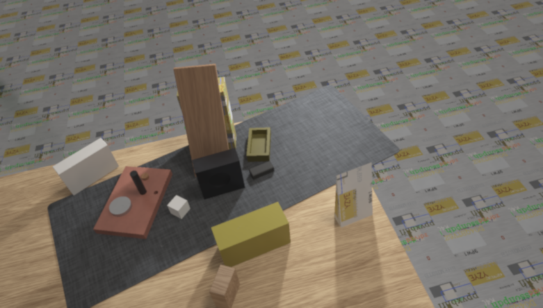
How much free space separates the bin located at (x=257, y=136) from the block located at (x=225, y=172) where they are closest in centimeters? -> 4
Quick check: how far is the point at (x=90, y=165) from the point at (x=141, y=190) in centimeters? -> 13
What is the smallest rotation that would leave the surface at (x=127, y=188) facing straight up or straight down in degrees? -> 0
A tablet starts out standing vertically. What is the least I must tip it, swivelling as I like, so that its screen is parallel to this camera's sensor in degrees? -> 48
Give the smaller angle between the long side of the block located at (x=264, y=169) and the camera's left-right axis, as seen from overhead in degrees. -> 25
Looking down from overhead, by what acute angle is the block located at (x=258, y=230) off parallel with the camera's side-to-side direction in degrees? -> 22
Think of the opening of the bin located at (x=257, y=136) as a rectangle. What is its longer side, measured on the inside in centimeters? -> 7
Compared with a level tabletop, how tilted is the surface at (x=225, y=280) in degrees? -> 1
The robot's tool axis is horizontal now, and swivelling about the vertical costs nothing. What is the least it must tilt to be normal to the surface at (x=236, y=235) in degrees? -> 90
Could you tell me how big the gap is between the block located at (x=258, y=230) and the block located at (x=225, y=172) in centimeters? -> 10
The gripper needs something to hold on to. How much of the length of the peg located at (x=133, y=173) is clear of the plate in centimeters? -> 6
